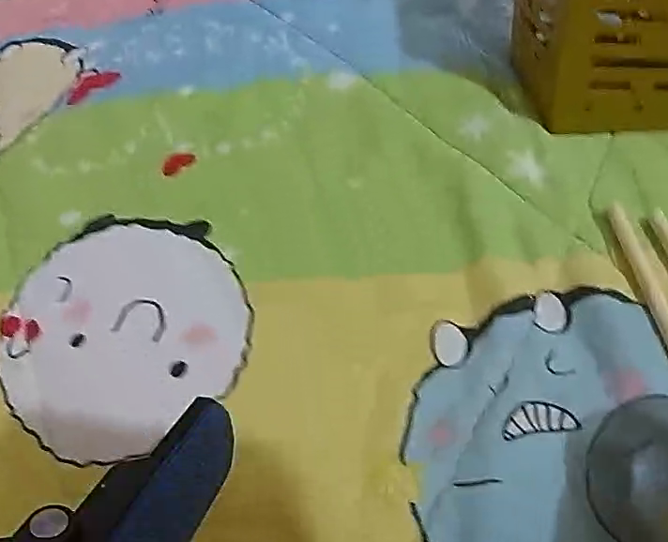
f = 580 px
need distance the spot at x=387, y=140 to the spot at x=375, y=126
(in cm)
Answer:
1.1 cm
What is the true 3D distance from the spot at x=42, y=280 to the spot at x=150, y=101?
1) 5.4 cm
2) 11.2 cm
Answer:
2
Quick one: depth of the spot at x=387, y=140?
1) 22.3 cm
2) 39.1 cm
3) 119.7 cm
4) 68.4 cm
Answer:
1
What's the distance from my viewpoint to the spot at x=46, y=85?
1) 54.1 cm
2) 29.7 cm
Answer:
2
